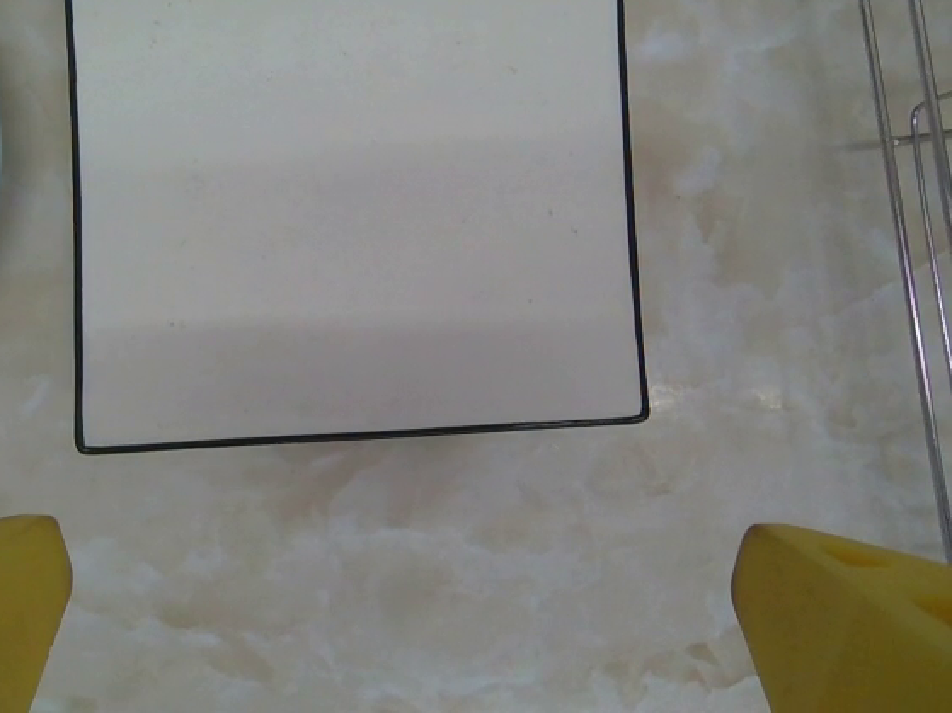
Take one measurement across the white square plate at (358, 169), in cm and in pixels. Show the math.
Actual span ≈ 22.7 cm
Opposite edges: (74, 174), (629, 155)
Apparent span = √((629 − 74)² + (174 − 155)²) = 555 px
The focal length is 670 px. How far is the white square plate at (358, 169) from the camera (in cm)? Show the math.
Distance = focal length × actual span / apparent span = 670 × 22.7 / 555 = 27.4 cm
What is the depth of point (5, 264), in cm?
26.4
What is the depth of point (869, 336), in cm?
28.6
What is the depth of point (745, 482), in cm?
28.1
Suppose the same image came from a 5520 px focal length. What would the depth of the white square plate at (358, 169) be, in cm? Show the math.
Distance = focal length × actual span / apparent span = 5520 × 22.7 / 555 = 225.8 cm
